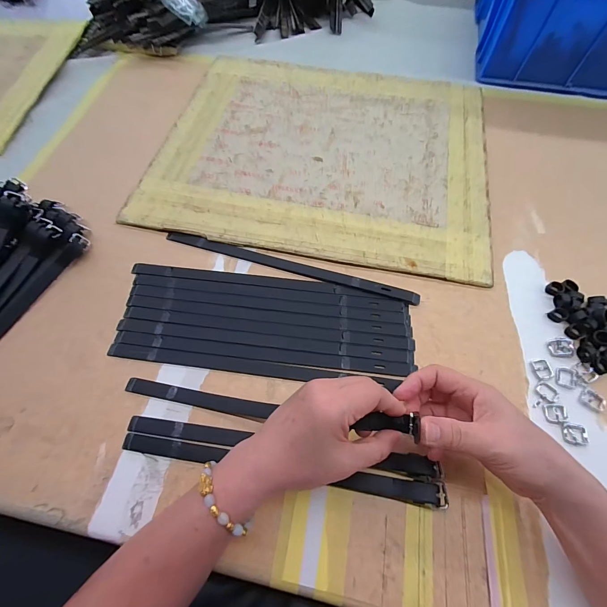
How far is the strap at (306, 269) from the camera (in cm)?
41.7
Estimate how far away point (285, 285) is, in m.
0.403
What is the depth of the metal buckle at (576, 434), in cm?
32.0
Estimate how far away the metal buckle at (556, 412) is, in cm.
33.0
